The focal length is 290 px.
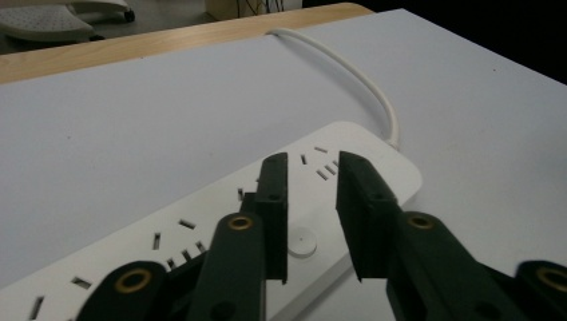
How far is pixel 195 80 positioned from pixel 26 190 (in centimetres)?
14.3

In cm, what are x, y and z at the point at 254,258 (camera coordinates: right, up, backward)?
(-0.6, -2.0, -5.8)

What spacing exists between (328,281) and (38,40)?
70.97 inches

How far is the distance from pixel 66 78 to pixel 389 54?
31.8cm

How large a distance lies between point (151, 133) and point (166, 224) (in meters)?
0.102

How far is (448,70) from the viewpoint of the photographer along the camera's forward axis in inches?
12.59

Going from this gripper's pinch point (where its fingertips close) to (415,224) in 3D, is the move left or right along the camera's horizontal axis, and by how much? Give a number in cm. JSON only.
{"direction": "right", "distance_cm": 2.2}

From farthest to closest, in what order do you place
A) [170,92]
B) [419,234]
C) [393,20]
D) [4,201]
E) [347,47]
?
[393,20]
[347,47]
[170,92]
[4,201]
[419,234]

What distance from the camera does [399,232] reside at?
0.068m

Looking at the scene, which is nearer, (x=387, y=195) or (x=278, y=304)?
(x=387, y=195)

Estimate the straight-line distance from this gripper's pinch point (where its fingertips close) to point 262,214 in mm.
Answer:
43

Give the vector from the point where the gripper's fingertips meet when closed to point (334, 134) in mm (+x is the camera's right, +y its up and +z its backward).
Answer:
(22, 24, -64)

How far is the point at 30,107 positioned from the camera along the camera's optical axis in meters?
0.209

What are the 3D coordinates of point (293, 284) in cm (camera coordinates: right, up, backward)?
(0.4, -4.9, -11.5)

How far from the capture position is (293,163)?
158 millimetres

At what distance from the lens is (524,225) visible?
0.607 ft

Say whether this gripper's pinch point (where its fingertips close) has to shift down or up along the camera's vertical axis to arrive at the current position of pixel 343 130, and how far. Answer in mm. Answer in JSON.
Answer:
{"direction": "up", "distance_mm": 26}

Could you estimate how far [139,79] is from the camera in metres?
0.246

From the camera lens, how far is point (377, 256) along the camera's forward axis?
0.072 metres

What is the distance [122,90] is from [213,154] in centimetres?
10.4

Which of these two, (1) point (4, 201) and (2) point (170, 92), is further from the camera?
(2) point (170, 92)

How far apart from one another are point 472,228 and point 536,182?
0.269 feet

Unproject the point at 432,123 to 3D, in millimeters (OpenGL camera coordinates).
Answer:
(128, 32, -248)

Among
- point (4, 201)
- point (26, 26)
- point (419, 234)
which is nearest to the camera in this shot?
point (419, 234)

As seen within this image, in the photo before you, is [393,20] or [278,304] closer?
[278,304]

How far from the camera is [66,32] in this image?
1315mm

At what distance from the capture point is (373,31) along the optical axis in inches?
14.48
